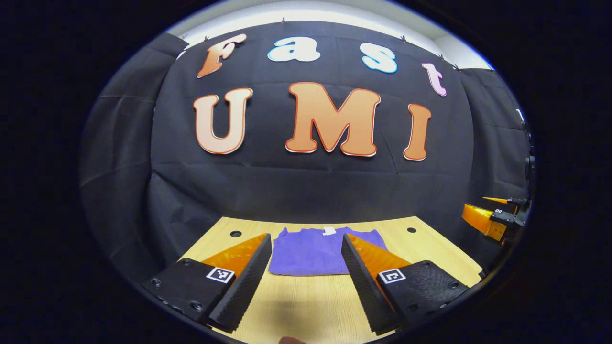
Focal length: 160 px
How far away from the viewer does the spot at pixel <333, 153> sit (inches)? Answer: 22.1 in.
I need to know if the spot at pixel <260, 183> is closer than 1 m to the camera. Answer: Yep.
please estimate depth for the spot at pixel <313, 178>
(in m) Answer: 0.597 m.
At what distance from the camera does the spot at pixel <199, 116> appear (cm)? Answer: 48.6 cm.
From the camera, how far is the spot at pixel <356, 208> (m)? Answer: 0.653 m.
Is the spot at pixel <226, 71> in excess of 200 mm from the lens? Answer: Yep.
